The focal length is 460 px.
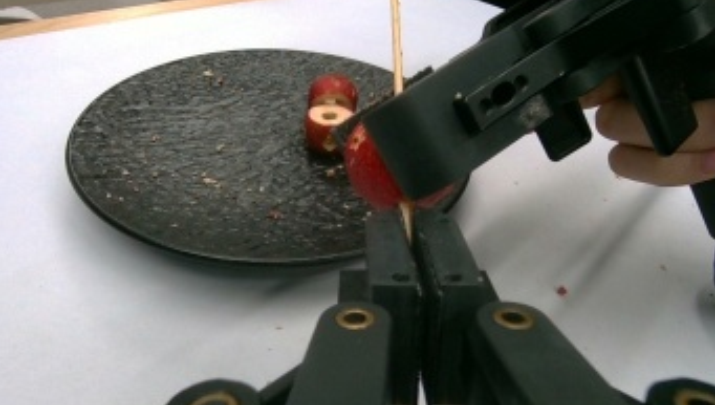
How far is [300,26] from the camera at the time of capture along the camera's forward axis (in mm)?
434

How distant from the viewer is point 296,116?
0.938 ft

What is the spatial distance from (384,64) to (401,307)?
1.103ft

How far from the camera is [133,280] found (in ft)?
0.618

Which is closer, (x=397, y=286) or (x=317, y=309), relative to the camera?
(x=397, y=286)

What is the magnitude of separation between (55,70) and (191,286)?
23.2 cm

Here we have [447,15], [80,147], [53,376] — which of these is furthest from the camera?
[447,15]

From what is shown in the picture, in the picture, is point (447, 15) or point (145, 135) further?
point (447, 15)

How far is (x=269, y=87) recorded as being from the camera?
30.4 cm

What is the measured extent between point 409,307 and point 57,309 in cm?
15.9

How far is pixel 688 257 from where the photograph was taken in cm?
23.2

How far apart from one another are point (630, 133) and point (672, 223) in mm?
119

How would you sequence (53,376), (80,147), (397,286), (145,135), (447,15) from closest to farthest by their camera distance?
1. (397,286)
2. (53,376)
3. (80,147)
4. (145,135)
5. (447,15)

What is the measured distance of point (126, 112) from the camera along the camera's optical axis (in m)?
0.253

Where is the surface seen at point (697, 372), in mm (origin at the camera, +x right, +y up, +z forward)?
(137, -68, 178)

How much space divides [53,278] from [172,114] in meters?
0.116

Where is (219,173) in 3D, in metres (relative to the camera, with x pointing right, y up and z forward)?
(-0.071, 0.015, 0.233)

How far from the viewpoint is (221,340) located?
0.559 ft

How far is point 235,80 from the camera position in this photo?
30.2cm

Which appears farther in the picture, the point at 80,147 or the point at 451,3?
the point at 451,3

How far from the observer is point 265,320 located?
0.588ft

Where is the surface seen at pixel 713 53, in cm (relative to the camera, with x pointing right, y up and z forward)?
(12.0, 5.0, 15.4)

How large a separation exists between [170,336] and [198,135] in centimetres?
12.5
